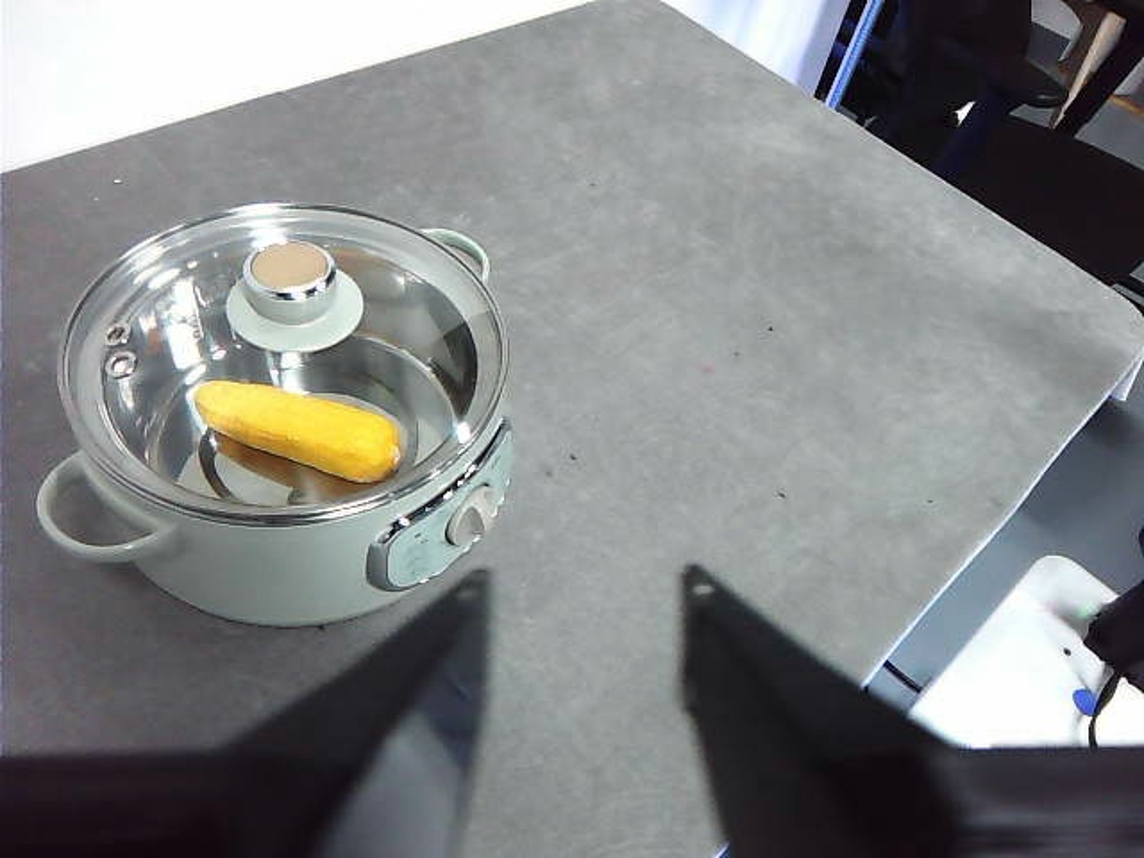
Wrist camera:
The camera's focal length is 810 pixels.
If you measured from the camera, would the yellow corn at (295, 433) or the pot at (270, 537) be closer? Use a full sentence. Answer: In the depth comparison of the yellow corn at (295, 433) and the pot at (270, 537), the closer one is the pot.
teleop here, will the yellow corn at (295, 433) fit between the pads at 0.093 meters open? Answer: Yep.
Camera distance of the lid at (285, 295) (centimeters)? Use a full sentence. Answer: In camera coordinates, the lid at (285, 295) has a depth of 41.2 centimeters.
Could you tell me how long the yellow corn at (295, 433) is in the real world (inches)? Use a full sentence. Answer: A ruler laid along the yellow corn at (295, 433) would read about 5.3 inches.
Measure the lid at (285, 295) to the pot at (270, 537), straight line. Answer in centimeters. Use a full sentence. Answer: Measured in 3D, the distance from the lid at (285, 295) to the pot at (270, 537) is 12.2 centimeters.
